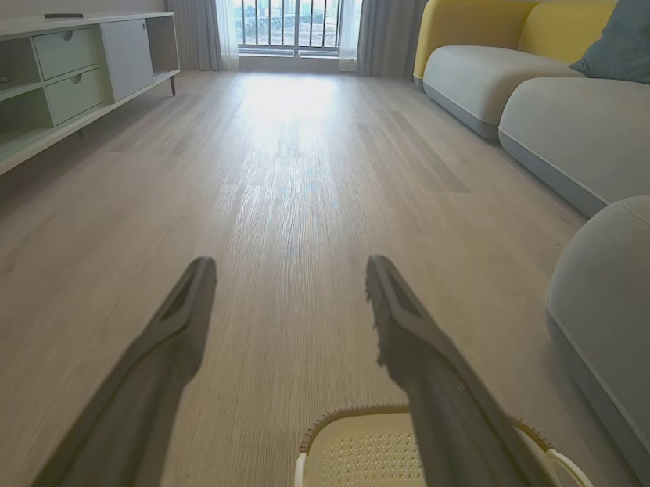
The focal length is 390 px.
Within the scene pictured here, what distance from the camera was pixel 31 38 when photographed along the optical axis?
1.062m

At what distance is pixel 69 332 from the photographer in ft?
2.470

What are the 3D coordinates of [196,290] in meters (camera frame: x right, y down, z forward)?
(-0.033, 0.012, 0.096)

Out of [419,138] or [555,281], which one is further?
[419,138]

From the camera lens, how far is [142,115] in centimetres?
206.5

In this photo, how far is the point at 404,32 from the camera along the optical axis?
3.356 m

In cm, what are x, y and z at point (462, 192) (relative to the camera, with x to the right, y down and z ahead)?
(48.9, -18.2, 139.6)

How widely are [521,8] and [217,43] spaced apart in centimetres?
238.3

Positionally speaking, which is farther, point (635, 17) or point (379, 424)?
point (635, 17)

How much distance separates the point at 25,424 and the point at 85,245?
1.739 feet

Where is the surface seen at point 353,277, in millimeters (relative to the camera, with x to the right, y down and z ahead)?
(67, 83, 952)

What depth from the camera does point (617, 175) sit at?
1.081 metres

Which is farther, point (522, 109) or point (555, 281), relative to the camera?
point (522, 109)

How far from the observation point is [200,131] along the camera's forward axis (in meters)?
1.869

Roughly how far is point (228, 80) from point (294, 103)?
3.125 ft

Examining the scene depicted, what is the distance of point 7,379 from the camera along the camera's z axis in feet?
2.150

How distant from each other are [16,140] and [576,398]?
63.39 inches

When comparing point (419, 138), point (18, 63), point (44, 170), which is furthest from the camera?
point (419, 138)

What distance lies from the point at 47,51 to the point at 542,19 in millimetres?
2635

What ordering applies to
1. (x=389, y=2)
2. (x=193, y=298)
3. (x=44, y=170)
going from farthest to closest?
(x=389, y=2) → (x=44, y=170) → (x=193, y=298)

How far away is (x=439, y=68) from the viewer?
2.431 m

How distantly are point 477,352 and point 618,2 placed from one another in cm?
183.4

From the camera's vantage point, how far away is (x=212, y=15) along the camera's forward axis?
10.219 ft
